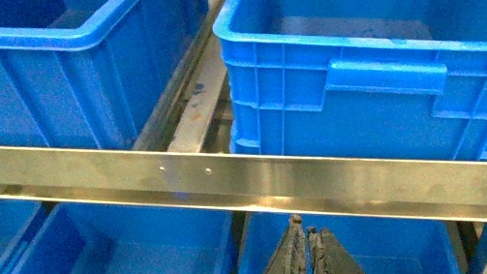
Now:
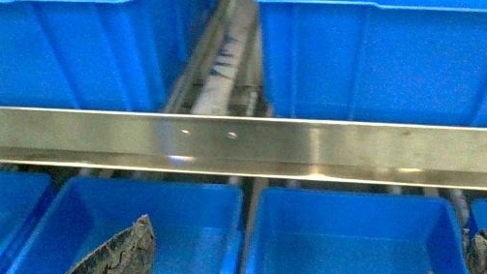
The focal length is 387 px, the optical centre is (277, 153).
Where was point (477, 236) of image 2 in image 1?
on the gripper
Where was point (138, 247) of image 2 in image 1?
on the gripper
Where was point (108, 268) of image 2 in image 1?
on the gripper
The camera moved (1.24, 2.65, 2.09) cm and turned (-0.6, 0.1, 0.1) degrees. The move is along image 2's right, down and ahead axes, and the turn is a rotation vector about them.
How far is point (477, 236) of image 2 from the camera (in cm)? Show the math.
Same point in image 1: it moves with the camera, so can't triangulate
Depth ≈ 9.5 cm
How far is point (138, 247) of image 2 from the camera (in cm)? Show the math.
Same point in image 1: it moves with the camera, so can't triangulate
Depth ≈ 9.1 cm
